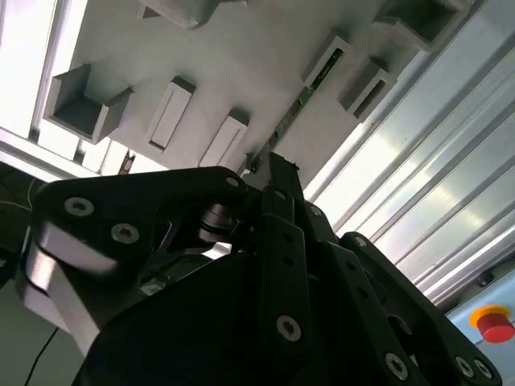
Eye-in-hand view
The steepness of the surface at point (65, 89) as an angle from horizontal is 87 deg.
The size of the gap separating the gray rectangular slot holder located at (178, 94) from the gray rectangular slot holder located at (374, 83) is 0.105 metres.
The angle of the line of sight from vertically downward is 32 deg.
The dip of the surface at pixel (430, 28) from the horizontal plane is 78 deg.
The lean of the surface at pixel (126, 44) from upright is 90 deg.
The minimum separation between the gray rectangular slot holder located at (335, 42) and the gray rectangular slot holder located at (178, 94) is 0.077 metres.
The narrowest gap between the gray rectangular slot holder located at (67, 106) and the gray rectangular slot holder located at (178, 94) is 0.020 metres.
